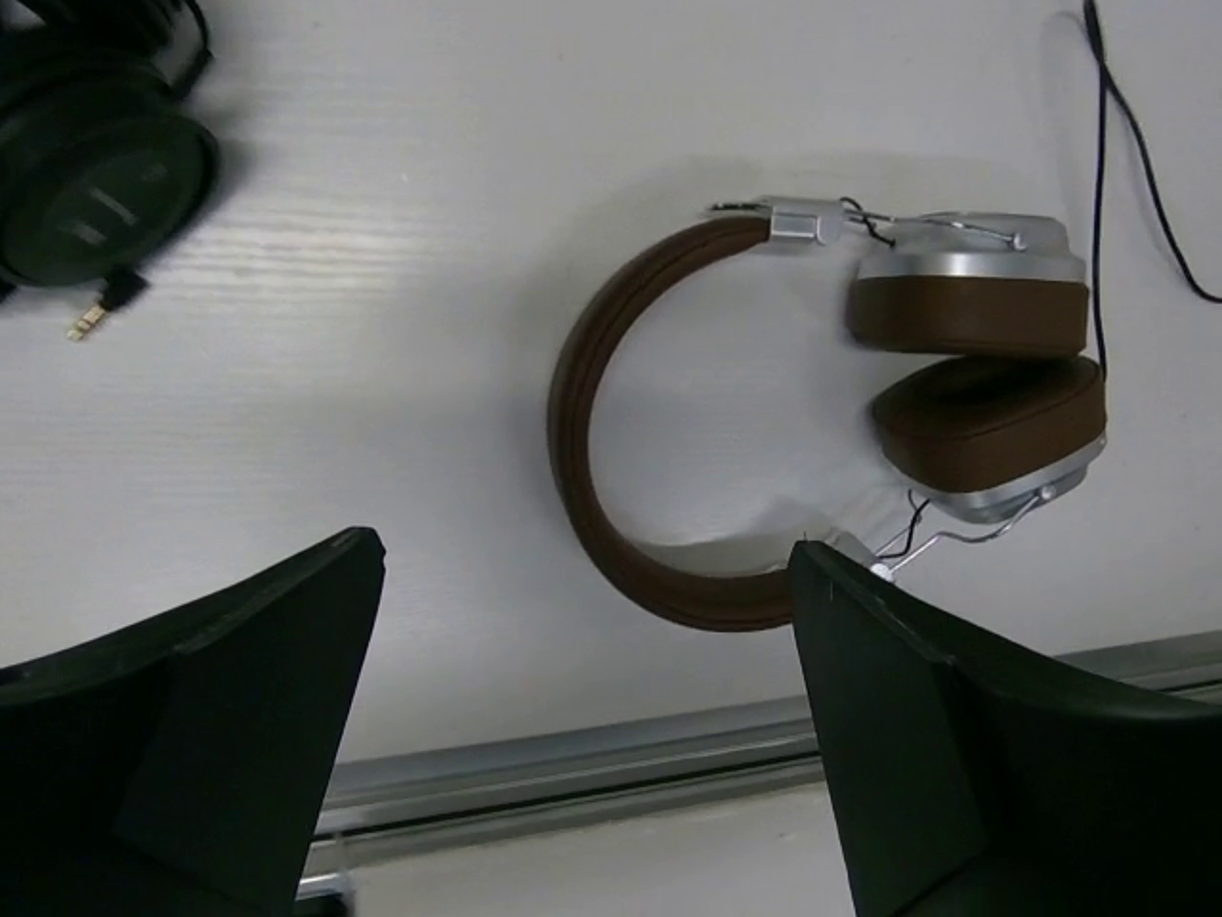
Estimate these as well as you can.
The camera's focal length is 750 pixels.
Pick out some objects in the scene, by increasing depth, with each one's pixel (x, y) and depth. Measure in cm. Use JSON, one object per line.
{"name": "black headphones", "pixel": [102, 169], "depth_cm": 18.9}
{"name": "brown headphones", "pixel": [1009, 425], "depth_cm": 25.2}

